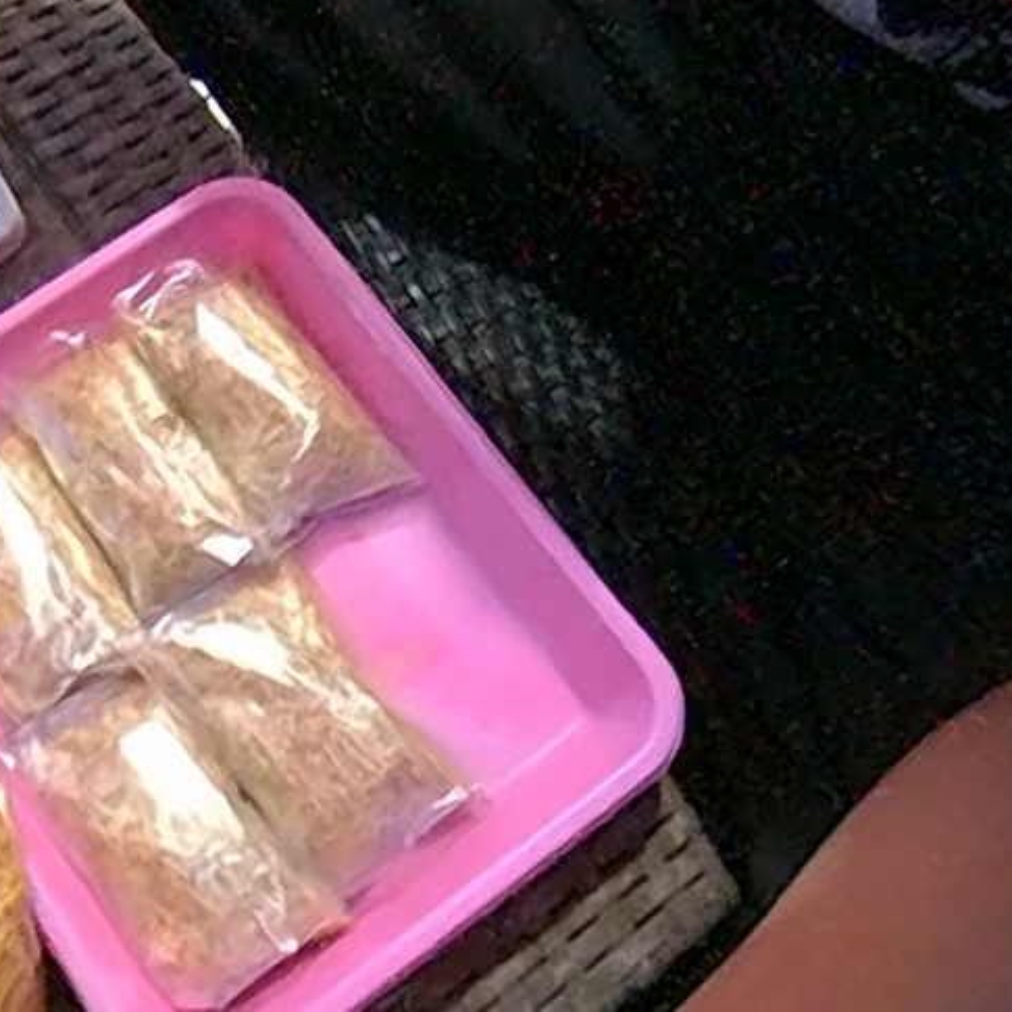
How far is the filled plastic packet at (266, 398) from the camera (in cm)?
37.6
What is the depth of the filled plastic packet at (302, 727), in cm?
35.3
